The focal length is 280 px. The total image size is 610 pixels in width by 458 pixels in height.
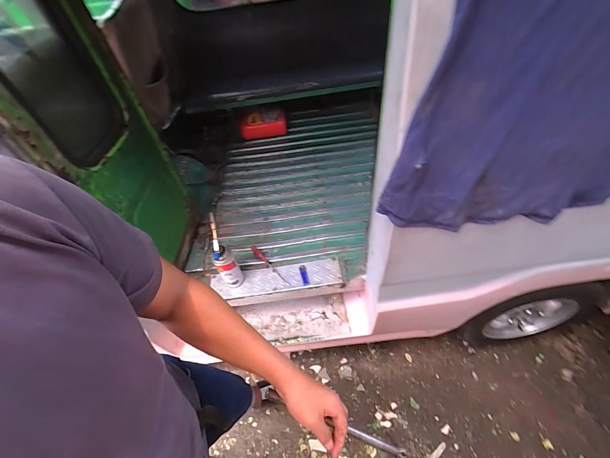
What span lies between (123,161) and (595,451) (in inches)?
74.56

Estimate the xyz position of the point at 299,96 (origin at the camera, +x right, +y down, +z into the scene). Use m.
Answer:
(-0.026, -0.616, 1.307)

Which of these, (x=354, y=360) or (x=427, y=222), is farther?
(x=354, y=360)

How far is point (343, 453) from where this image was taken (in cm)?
105.9

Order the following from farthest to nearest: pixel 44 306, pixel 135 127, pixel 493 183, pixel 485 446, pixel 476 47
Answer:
pixel 485 446
pixel 135 127
pixel 493 183
pixel 476 47
pixel 44 306

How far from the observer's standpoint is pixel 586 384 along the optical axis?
3.824 ft

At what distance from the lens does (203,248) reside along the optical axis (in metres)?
1.090

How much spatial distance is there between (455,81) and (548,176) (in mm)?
263

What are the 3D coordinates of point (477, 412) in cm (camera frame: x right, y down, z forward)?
(68.4, 72.8, 111.2)

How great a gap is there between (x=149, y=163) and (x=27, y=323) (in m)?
0.762

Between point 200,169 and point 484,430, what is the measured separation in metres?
1.594

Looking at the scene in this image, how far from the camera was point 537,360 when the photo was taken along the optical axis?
1.224m

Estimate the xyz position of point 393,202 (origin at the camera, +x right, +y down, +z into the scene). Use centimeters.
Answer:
(16.2, -4.8, 51.1)

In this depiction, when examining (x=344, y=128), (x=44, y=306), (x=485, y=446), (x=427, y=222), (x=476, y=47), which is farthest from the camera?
(x=344, y=128)

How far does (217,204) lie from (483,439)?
1.410m

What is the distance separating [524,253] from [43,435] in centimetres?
81.9

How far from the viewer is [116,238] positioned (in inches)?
10.88

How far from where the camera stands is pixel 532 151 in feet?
1.475

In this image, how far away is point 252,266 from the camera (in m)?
1.022

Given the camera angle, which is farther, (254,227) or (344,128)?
(344,128)

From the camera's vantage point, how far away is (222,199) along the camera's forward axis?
1.255 m

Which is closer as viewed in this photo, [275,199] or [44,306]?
[44,306]

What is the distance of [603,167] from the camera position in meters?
0.474
